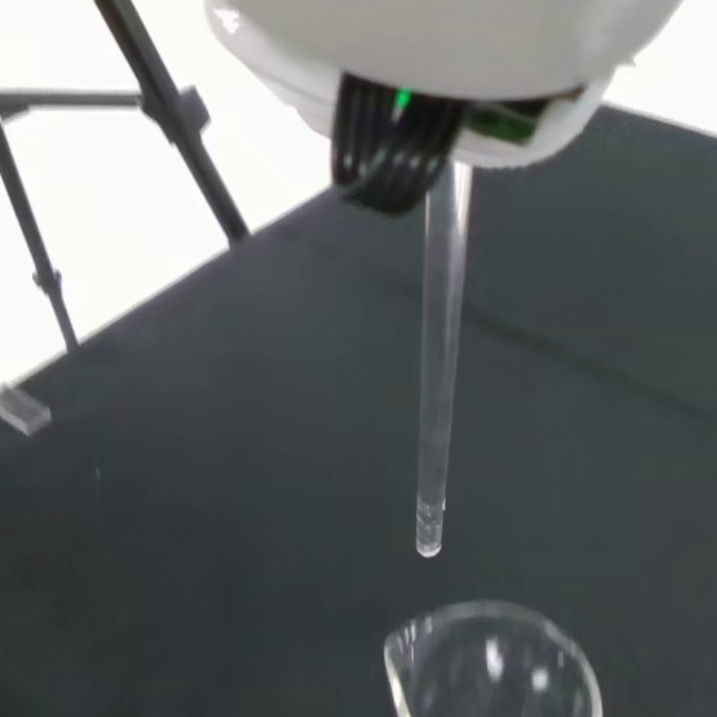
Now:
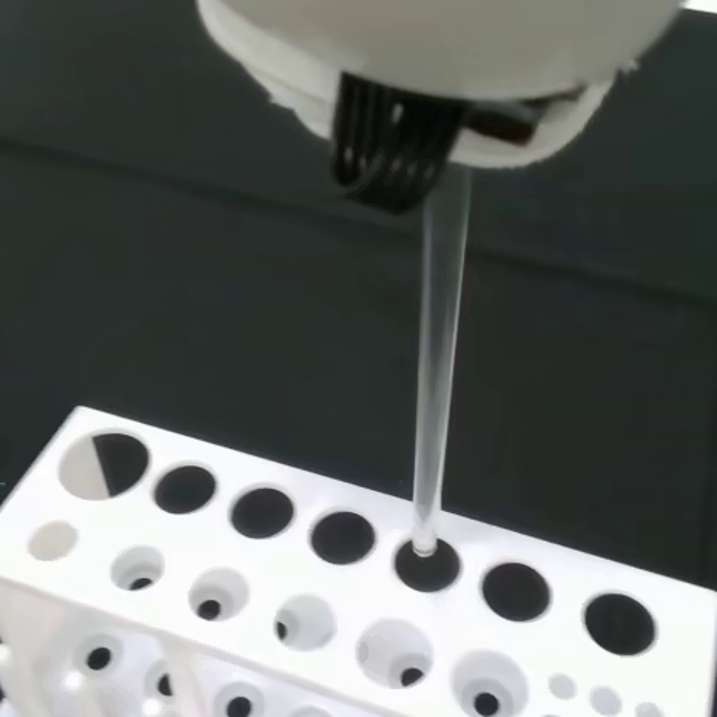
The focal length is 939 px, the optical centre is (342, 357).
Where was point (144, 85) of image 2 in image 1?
[690, 309]
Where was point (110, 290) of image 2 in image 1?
[689, 557]
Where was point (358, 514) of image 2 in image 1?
out of view
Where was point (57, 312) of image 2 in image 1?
[634, 571]
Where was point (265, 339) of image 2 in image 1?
out of view
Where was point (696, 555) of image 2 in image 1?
out of view
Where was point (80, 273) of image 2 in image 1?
[653, 527]
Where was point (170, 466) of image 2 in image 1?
out of view
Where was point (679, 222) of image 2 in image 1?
out of view
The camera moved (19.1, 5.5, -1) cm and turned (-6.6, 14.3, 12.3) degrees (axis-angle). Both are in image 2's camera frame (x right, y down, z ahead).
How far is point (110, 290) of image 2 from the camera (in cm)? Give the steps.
Match in image 1: (689, 557)
Lens distortion: small
Corrected for the turn = (689, 557) rotated by (6.6, -14.3, -12.3) degrees = (459, 390)
Disparity in x = 459 - 110 = 349 px
Pixels from centre = 459 - 342 = 117 px
Depth = (focal length * move right - pixels from centre * move ahead) / disparity = (939 * 19.1 - 117 * (-1)) / 349 = (17934.9 - (-117)) / 349 = 18051.9 / 349 = 51.7 cm
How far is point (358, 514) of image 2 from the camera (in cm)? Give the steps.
Match in image 1: out of view, so can't triangulate
Depth by eye ~ 31.8 cm
